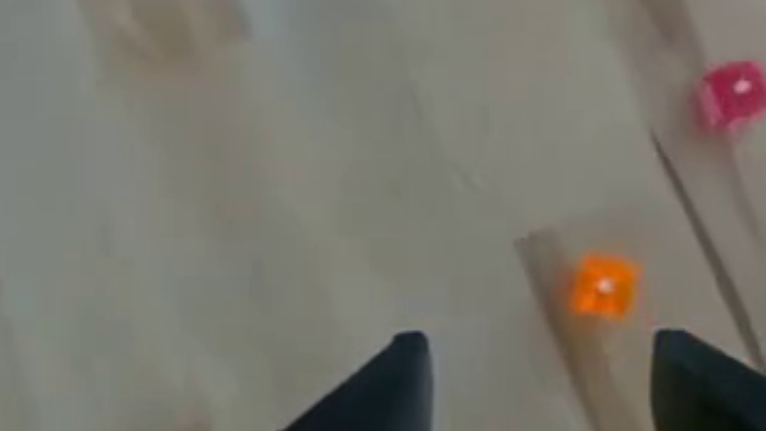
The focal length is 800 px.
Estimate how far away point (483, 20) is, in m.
0.215
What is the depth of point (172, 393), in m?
0.205
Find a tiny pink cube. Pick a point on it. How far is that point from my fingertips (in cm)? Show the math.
Where the fingertips would meet: at (561, 378), depth ≈ 10.9 cm
Tiny pink cube: at (735, 96), depth ≈ 19.6 cm
Ahead = object depth - fingertip depth = 19.6 - 10.9 = 8.7 cm
Right of the fingertips ≈ 5.1 cm
Down from the fingertips ≈ -5.4 cm
Straight-line distance = √(ahead² + right² + down²) = √(8.7² + 5.1² + (-5.4)²) = 11.4 cm
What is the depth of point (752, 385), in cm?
8.7
